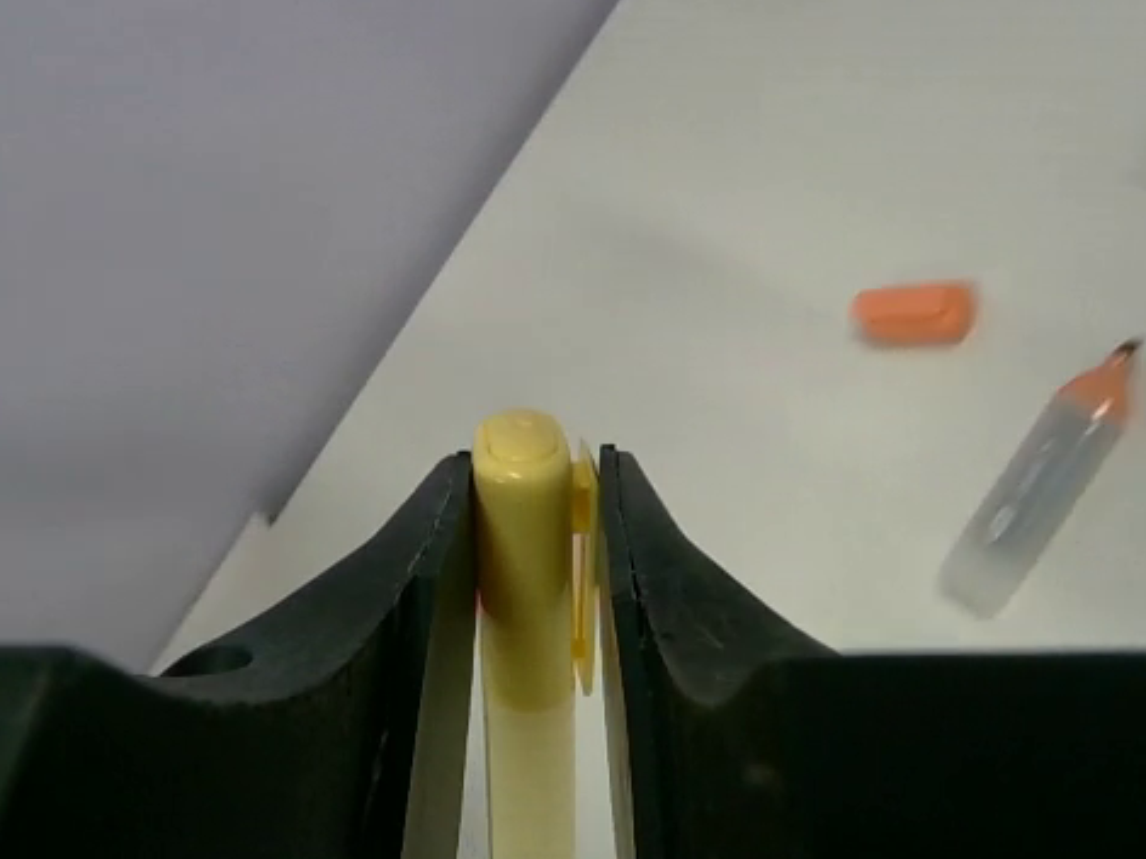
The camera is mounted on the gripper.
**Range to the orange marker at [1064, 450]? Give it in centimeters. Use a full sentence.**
In this image, the depth of the orange marker at [1064, 450] is roughly 31 cm.

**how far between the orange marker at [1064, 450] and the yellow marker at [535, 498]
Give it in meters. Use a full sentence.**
The straight-line distance between the orange marker at [1064, 450] and the yellow marker at [535, 498] is 0.25 m.

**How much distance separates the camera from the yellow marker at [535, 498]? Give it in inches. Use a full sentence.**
The estimated depth of the yellow marker at [535, 498] from the camera is 5 in.

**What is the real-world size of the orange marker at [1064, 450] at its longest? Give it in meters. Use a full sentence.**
At its longest, the orange marker at [1064, 450] measures roughly 0.11 m.

